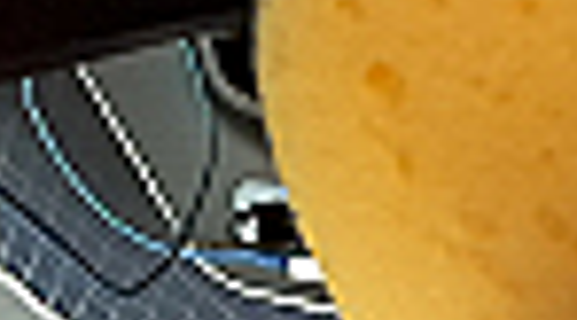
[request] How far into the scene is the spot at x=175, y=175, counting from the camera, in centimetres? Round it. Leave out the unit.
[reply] 50
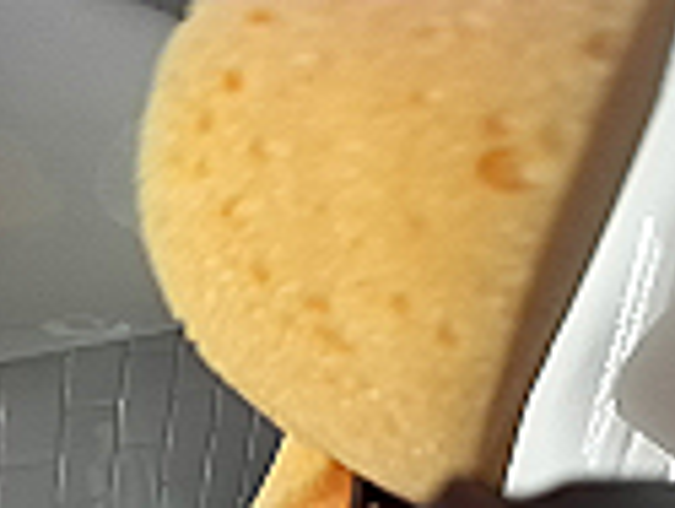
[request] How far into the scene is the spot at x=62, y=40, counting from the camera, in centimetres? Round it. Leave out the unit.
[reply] 41
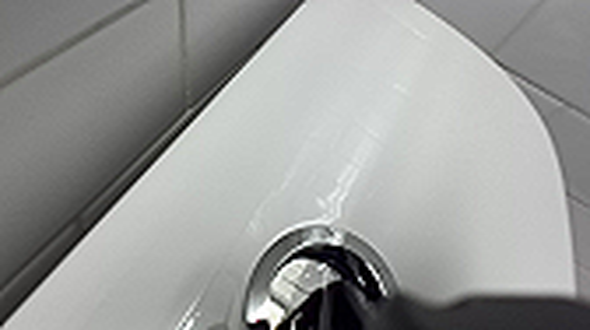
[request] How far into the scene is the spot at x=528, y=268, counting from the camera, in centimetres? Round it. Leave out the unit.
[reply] 15
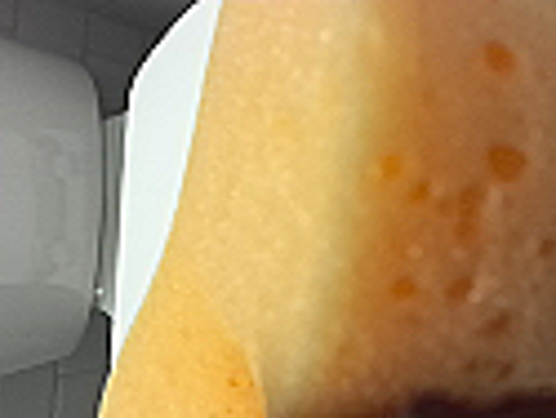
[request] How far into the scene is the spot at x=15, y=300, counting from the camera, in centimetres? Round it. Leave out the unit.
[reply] 40
